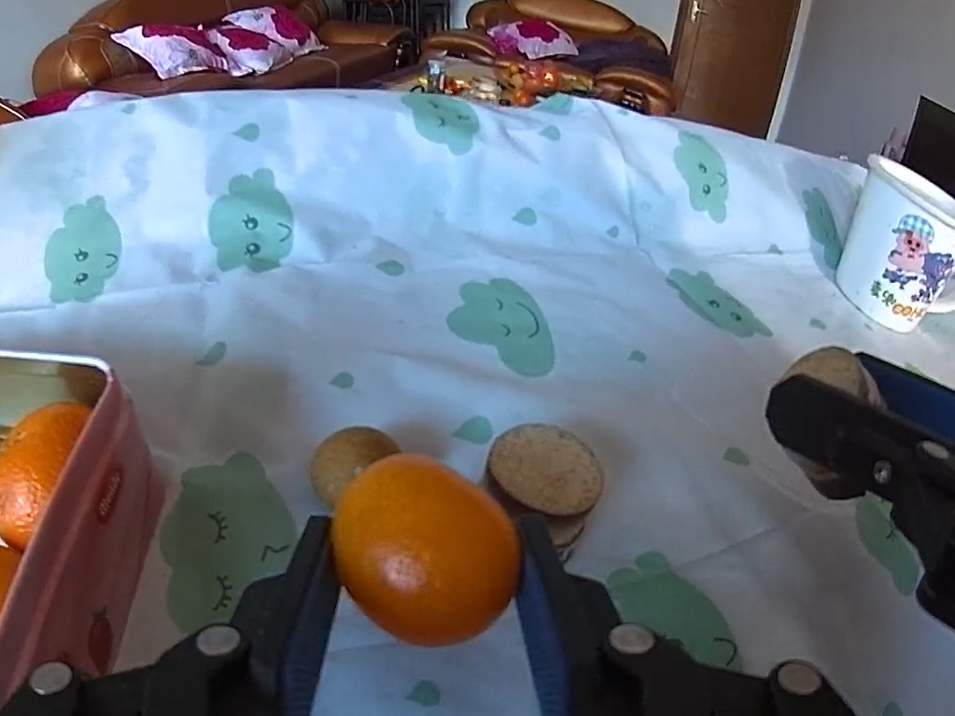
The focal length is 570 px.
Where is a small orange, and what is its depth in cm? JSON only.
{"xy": [423, 543], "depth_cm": 10.0}
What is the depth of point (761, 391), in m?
0.226
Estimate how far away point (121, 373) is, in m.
0.203
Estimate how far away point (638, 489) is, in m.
0.182
